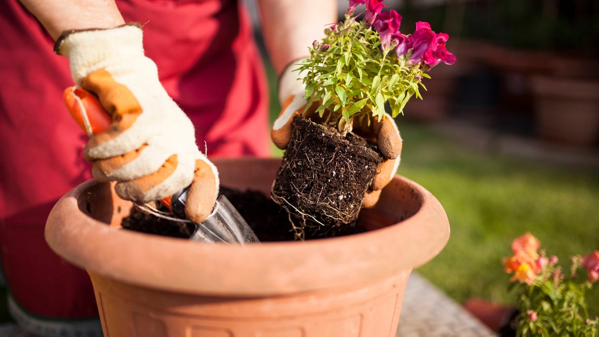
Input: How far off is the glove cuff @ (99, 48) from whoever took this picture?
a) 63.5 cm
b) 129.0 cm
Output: a
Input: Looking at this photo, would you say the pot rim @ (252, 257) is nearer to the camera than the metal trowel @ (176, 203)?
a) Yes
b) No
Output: a
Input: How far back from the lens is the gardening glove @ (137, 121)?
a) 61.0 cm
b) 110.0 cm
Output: a
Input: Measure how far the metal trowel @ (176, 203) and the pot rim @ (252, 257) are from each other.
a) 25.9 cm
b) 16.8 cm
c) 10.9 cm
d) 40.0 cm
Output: b
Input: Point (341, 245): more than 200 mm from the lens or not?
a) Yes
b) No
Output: a
